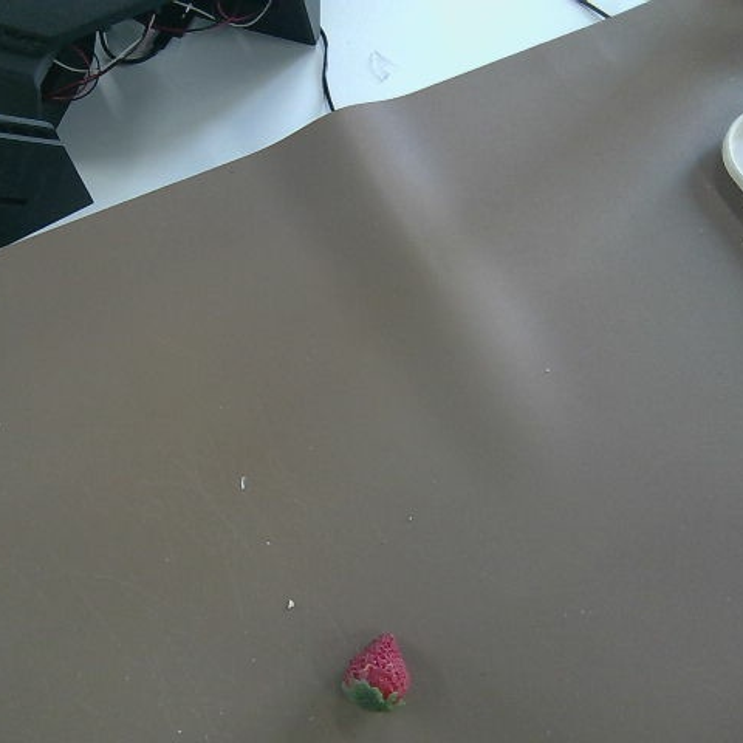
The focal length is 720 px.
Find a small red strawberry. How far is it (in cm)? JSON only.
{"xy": [376, 677], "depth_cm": 35.0}
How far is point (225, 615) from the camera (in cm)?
38.8
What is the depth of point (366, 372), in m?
0.427
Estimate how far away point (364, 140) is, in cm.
46.8
